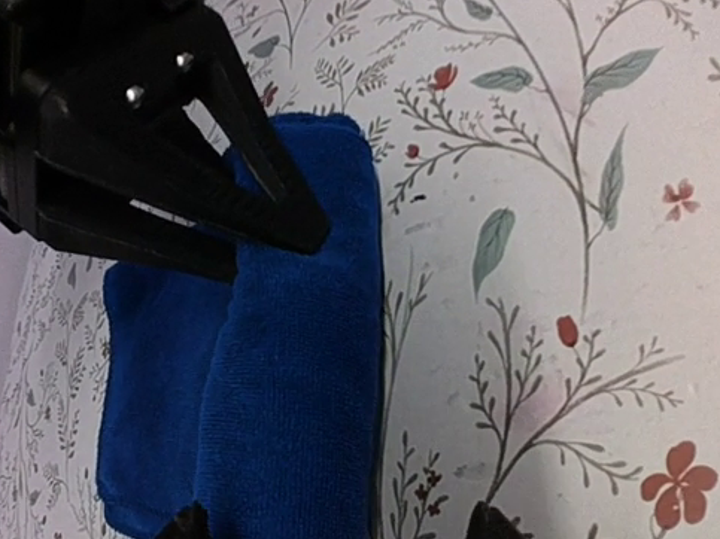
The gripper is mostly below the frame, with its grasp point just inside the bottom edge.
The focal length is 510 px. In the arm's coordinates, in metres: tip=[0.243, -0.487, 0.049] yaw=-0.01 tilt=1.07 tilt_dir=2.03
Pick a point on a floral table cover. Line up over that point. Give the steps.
Floral table cover: pixel (585, 103)
Spot straight below the gripper: (443, 522)
Offset right in the picture ~ 0.062 m
Offset up in the picture ~ 0.110 m
Picture right, in the arm's axes = (cos(yaw), sin(yaw)) = (cos(-0.01), sin(-0.01)) = (1.000, -0.010)
Picture up, in the arm's axes = (-sin(yaw), cos(yaw)) = (0.010, 1.000)
Move = offset right * picture right + offset up * picture up = 0.062 * (1.000, -0.010) + 0.110 * (0.010, 1.000) = (0.063, 0.109) m
Goal = tip + move = (0.243, -0.487) + (0.063, 0.109) = (0.306, -0.378) m
Length of the move = sqrt(0.063**2 + 0.109**2) = 0.126 m
Lined up already (within 0.02 m)? 0.126 >= 0.02, so no
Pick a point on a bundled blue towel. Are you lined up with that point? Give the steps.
Bundled blue towel: pixel (243, 393)
Spot straight below the gripper: (443, 522)
Offset right in the picture ~ -0.029 m
Offset up in the picture ~ 0.033 m
Picture right, in the arm's axes = (cos(yaw), sin(yaw)) = (cos(-0.01), sin(-0.01)) = (1.000, -0.010)
Picture up, in the arm's axes = (-sin(yaw), cos(yaw)) = (0.010, 1.000)
Move = offset right * picture right + offset up * picture up = -0.029 * (1.000, -0.010) + 0.033 * (0.010, 1.000) = (-0.029, 0.033) m
Goal = tip + move = (0.243, -0.487) + (-0.029, 0.033) = (0.214, -0.454) m
Length of the move = sqrt((-0.029)**2 + 0.033**2) = 0.044 m
Lined up (within 0.02 m)? 0.044 >= 0.02, so no
